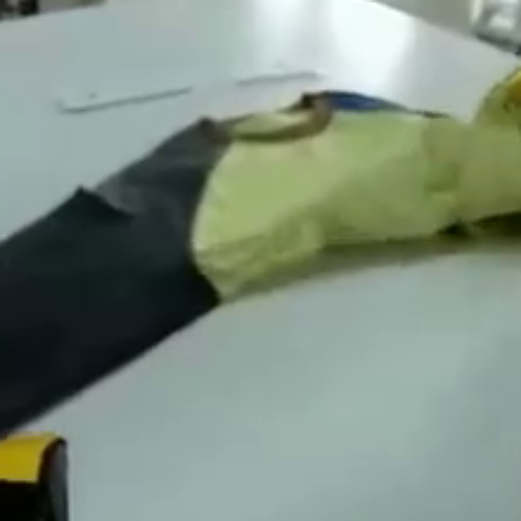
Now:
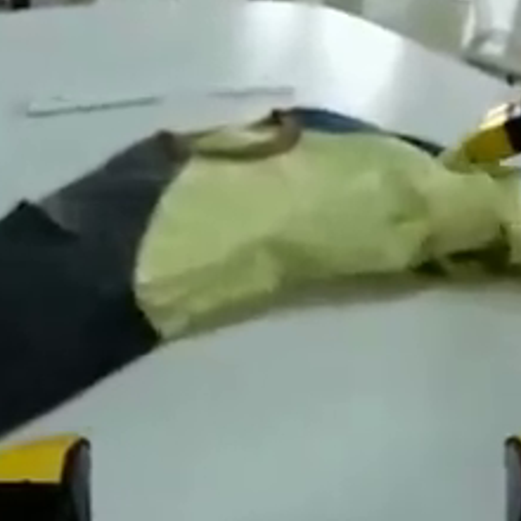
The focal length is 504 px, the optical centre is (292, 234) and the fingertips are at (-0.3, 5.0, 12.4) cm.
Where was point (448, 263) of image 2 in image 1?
[476, 228]
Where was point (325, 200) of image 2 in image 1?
[361, 173]
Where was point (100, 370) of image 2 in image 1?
[164, 330]
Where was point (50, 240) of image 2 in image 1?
[108, 221]
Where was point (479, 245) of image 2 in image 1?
[504, 211]
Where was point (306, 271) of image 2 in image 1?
[346, 238]
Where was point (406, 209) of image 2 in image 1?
[437, 179]
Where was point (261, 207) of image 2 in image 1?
[302, 182]
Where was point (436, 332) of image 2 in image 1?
[466, 293]
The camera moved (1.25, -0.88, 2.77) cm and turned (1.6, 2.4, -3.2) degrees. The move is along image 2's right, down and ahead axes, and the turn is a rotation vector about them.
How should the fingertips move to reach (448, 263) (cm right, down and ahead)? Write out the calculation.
Match in image 1: (476, 228)
Lens distortion: too large to triangulate
Depth ≈ 30.5 cm
Right of the camera ≈ 9.8 cm
Down from the camera ≈ 1.8 cm
Offset = (right, down, depth) - fingertips = (9.8, 1.8, 30.5) - (-0.3, 5.0, 12.4) = (10.1, -3.2, 18.1) cm
Would the fingertips close on that exact spot? no
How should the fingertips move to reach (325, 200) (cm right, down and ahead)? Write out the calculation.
Match in image 1: (361, 173)
Lens distortion: too large to triangulate
Depth ≈ 33.7 cm
Right of the camera = (x - centre x) × depth / focal length = (325 - 292) × 33.7 / 504 = 2.2 cm
Down from the camera = (y - centre y) × depth / focal length = (200 - 234) × 33.7 / 504 = -2.3 cm
Offset = (right, down, depth) - fingertips = (2.2, -2.3, 33.7) - (-0.3, 5.0, 12.4) = (2.5, -7.3, 21.3) cm
Would the fingertips close on that exact spot? no
